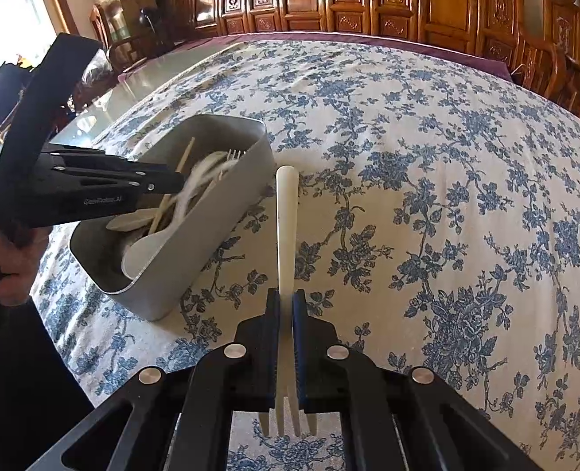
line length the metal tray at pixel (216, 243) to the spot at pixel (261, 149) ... 9.2 cm
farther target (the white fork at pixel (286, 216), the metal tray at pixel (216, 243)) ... the metal tray
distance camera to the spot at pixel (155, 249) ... 21.5 cm
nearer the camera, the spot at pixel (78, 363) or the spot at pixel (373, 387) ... the spot at pixel (373, 387)
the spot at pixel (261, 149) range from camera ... 23.8 cm
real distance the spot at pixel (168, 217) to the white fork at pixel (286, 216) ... 15.9 cm
